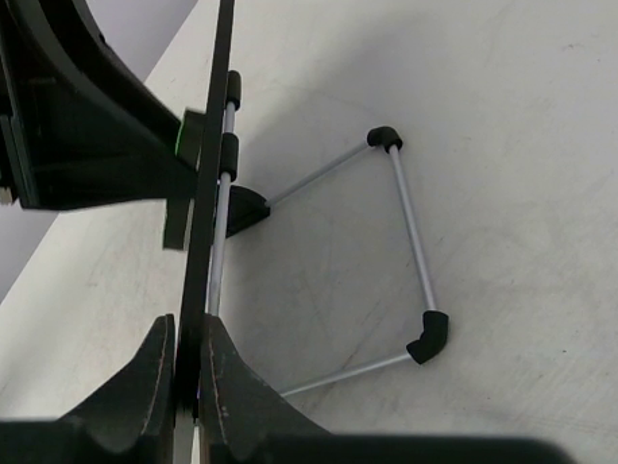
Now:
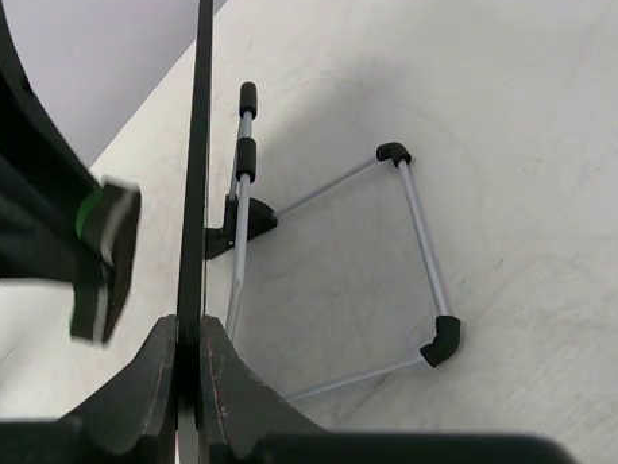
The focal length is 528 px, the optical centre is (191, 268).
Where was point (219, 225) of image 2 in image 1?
hidden
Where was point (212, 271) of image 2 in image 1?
hidden
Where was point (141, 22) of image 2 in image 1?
hidden
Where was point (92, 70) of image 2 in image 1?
hidden
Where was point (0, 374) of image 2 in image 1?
out of view
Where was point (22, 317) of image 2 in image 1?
[14, 351]
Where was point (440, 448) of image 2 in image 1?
on the gripper
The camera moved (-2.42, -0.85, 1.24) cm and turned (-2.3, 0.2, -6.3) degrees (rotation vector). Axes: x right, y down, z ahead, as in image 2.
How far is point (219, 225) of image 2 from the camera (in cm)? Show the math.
Same point in image 1: hidden, so can't triangulate
Depth by eye: about 44.8 cm
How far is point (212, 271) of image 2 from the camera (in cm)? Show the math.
Same point in image 1: hidden, so can't triangulate
Depth by eye: about 42.2 cm
